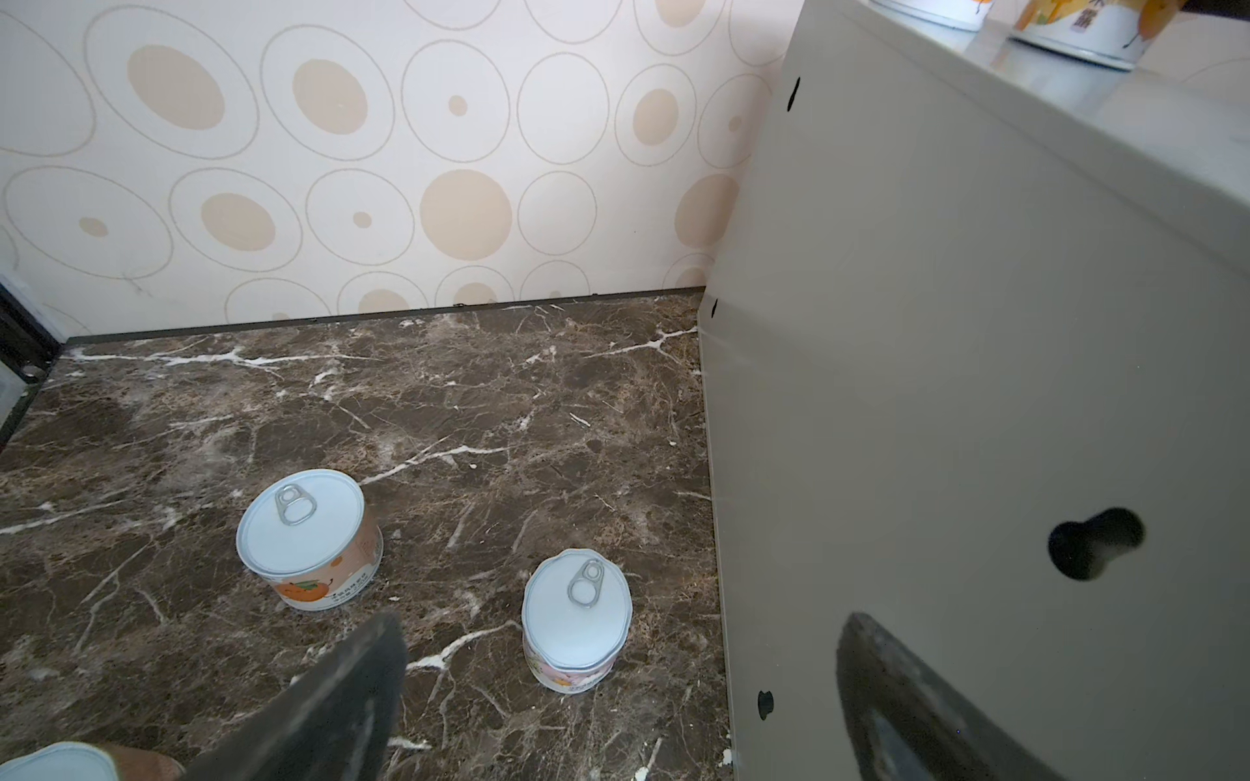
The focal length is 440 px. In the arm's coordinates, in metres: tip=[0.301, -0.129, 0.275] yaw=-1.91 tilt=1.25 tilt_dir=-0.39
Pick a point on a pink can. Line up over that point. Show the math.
Pink can: pixel (575, 619)
Where the gripper would land: below the picture
Offset right in the picture ≈ 0.007 m
Offset up in the picture ≈ 0.074 m
Picture right, in the arm's axes = (cos(yaw), sin(yaw)) = (cos(-1.91), sin(-1.91)) = (-0.333, -0.943)
Picture up, in the arm's axes = (-sin(yaw), cos(yaw)) = (0.943, -0.333)
Move = offset right × picture right + offset up × picture up = 0.007 × (-0.333, -0.943) + 0.074 × (0.943, -0.333) = (0.067, -0.031) m
Goal = tip + move = (0.301, -0.129) + (0.067, -0.031) = (0.368, -0.160) m
Length of the move = √(0.067² + (-0.031)²) = 0.074 m
Lined up already (within 0.02 m)? 0.074 ≥ 0.02, so no
